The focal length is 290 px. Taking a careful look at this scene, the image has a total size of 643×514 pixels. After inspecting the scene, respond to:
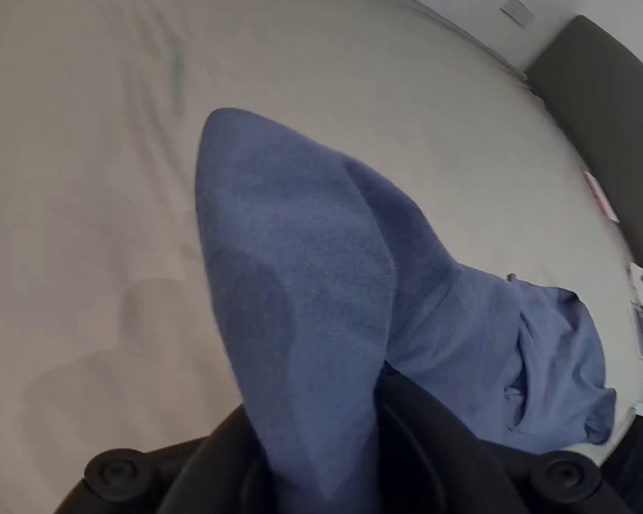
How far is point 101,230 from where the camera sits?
0.158 metres

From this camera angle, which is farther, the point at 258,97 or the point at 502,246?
the point at 502,246

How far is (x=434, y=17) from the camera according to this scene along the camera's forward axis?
2.660 ft

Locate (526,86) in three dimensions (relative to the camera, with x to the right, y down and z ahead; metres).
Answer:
(0.914, -0.752, 0.944)

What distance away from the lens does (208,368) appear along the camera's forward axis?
15.5cm

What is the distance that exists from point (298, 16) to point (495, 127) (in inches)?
16.97

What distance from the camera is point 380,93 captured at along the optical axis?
0.347 metres

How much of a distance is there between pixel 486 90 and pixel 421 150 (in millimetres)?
484

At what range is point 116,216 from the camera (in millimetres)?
165

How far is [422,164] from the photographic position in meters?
0.311

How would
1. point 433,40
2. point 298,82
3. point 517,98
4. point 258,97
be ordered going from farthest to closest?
1. point 517,98
2. point 433,40
3. point 298,82
4. point 258,97

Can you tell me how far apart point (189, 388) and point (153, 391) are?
0.069 feet

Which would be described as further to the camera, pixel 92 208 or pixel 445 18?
pixel 445 18

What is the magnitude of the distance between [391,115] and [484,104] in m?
0.357

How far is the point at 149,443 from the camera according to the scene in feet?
0.410

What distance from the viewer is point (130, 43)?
8.85 inches

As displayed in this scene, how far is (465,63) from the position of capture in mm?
630

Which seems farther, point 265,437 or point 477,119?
point 477,119

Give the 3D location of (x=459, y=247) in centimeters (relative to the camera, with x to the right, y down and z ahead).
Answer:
(13.8, -0.7, 27.4)

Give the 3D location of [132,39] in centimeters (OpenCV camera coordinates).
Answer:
(-22.5, -24.0, 22.8)

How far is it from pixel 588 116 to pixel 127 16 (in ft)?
4.823

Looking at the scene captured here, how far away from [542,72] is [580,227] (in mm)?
1089

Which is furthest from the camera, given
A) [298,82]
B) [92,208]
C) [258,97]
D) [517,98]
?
[517,98]
